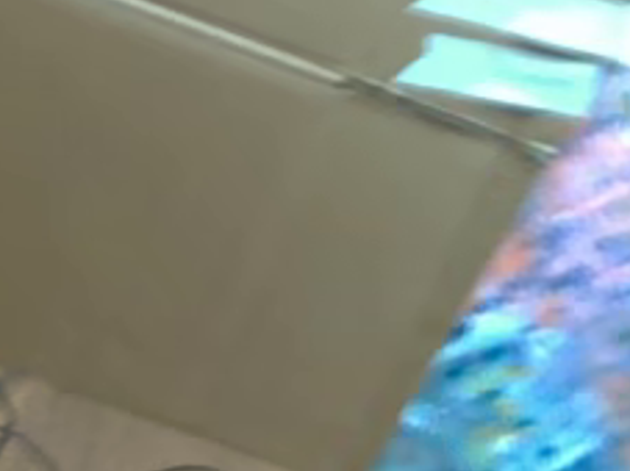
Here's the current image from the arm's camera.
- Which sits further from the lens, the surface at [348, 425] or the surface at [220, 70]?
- The surface at [348, 425]
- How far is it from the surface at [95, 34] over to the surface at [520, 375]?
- About 58.7 centimetres
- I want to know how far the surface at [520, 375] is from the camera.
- About 104.8 centimetres
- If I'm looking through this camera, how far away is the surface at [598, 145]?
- About 95.6 centimetres
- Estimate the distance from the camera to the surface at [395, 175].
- About 94.2 centimetres
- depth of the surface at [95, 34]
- About 86.7 centimetres
